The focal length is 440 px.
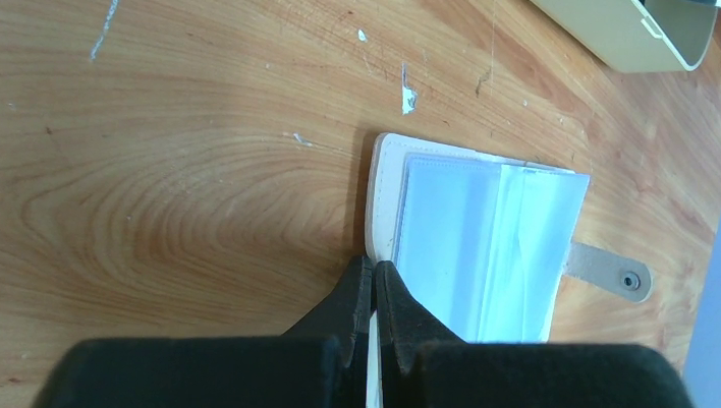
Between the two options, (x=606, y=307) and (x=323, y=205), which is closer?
(x=323, y=205)

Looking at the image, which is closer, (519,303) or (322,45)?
(322,45)

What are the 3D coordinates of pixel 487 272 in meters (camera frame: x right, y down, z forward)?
(0.058, 0.031, 0.199)

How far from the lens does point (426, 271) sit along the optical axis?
17.1cm

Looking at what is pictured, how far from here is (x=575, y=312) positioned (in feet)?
0.95

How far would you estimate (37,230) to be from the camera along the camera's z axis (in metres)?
0.10

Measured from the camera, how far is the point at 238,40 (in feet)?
0.38

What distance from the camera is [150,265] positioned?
11.0cm

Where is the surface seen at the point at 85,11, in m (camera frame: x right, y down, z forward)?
(-0.058, -0.040, 0.095)

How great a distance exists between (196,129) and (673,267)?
0.51 m

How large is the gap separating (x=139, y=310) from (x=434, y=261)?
10.5cm

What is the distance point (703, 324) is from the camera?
24.39 inches

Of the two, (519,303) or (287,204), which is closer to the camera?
(287,204)

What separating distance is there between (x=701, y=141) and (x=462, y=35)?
1.360 feet

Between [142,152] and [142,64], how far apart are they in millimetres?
20

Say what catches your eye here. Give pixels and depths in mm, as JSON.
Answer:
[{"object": "counter", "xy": [144, 169], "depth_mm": 106}, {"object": "wallet", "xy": [480, 251], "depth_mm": 193}]

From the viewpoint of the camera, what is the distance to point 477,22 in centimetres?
17.7

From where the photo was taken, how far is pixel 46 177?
0.310 feet
